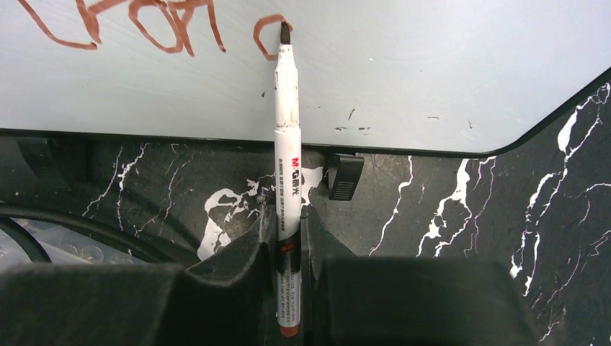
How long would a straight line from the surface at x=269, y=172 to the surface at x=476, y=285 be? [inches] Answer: ~6.4 inches
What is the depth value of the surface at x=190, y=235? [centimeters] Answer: ~18.8 centimeters
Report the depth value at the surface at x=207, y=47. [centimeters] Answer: ~11.0 centimeters
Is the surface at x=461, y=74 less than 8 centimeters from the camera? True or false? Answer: false
